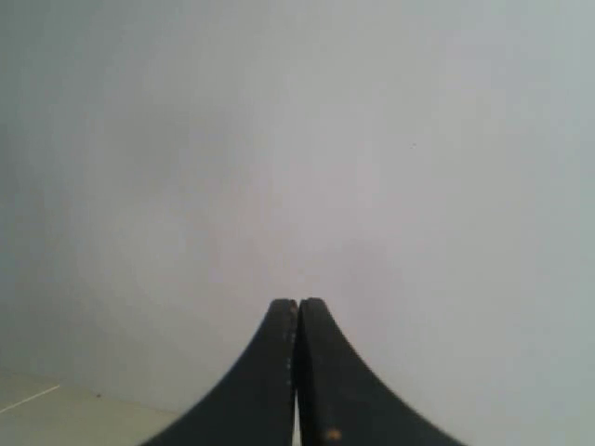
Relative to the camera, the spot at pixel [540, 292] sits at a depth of 60.6 cm.
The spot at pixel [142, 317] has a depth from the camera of 88.2 cm.
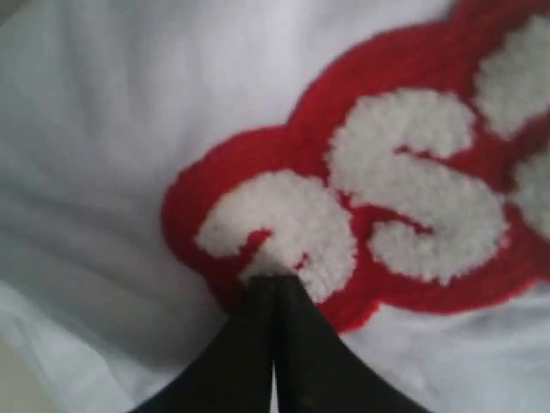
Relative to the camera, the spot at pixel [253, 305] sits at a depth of 9.7 cm.
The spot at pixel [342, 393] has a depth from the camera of 6.6 cm.
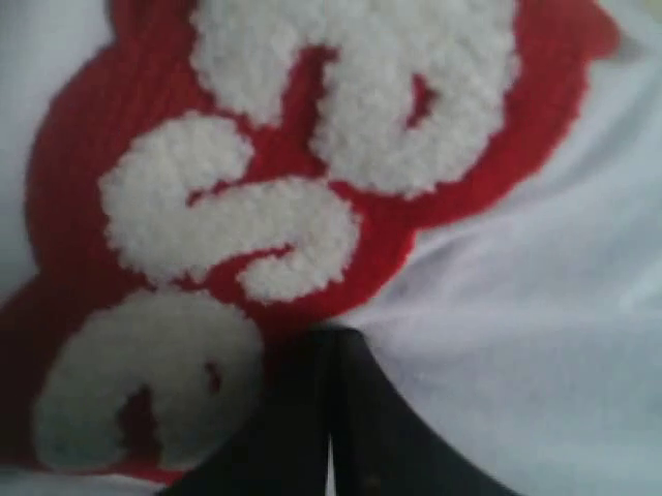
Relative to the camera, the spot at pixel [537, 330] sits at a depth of 12.5 cm.
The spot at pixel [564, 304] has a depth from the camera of 12.3 cm.
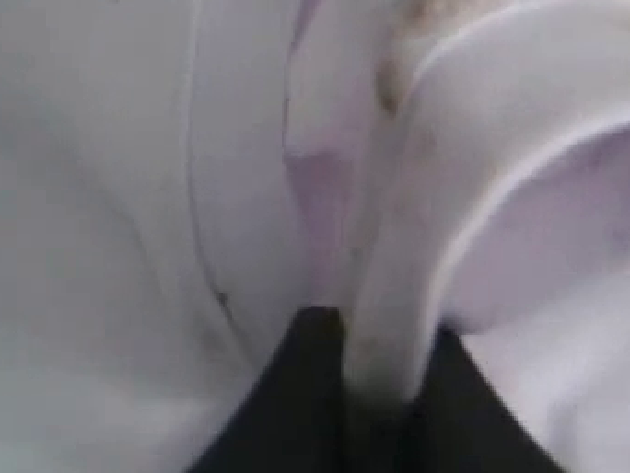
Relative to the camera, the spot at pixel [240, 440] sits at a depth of 8.7 cm.
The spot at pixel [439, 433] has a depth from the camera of 8.7 cm.
